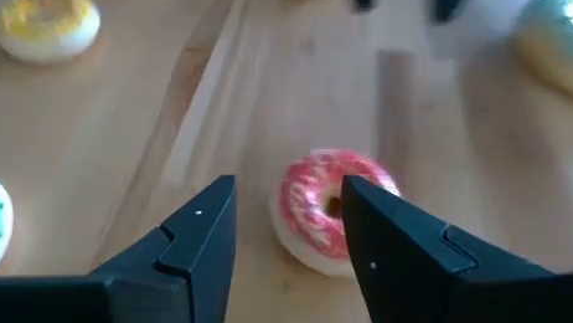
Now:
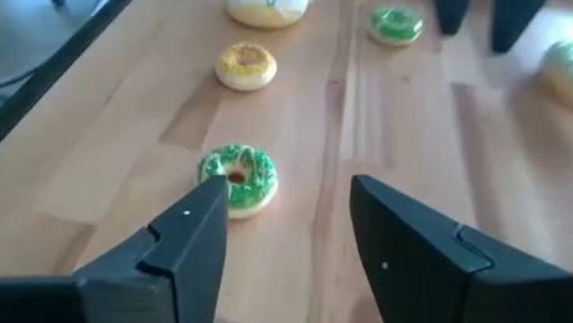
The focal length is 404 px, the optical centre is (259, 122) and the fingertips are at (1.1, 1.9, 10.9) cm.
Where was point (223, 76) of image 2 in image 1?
[1, 40]
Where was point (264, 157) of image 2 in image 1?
out of view
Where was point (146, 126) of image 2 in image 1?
out of view
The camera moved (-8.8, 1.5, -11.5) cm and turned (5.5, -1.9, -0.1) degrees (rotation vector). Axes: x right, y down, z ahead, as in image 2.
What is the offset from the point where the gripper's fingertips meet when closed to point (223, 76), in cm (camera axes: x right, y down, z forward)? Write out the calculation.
In image 1: (1, 40)
Lens distortion: small
With the camera's turn undone = (1, 40) rotated by (-5.5, 1.9, 0.1) degrees = (23, 81)
Disparity in x = 23 - 223 = -200 px
Pixels from centre = 23 - 259 = -236 px
Depth = (focal length * move right - pixels from centre * move ahead) / disparity = (404 * (-8.8) - (-236) * (-11.5)) / (-200) = (-3555.2 - 2714) / (-200) = -6269.2 / (-200) = 31.3 cm
Right of the camera = (x - centre x) * depth / focal length = (223 - 259) * 31.3 / 404 = -2.8 cm
Down from the camera = (y - centre y) * depth / focal length = (76 - 122) * 31.3 / 404 = -3.6 cm
From the fingertips = (right, down, depth) - fingertips = (-2.8, -3.6, 31.3) - (1.1, 1.9, 10.9) = (-3.9, -5.5, 20.4) cm
Is that point where the fingertips would close? no
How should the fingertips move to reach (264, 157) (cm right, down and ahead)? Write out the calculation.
In image 1: out of view, so can't triangulate
Estimated depth ~ 24.4 cm
Right of the camera = (x - centre x) * depth / focal length = (264 - 259) * 24.4 / 404 = 0.3 cm
Down from the camera = (y - centre y) * depth / focal length = (157 - 122) * 24.4 / 404 = 2.1 cm
From the fingertips = (right, down, depth) - fingertips = (0.3, 2.1, 24.4) - (1.1, 1.9, 10.9) = (-0.8, 0.2, 13.5) cm
Is that point where the fingertips would close? no
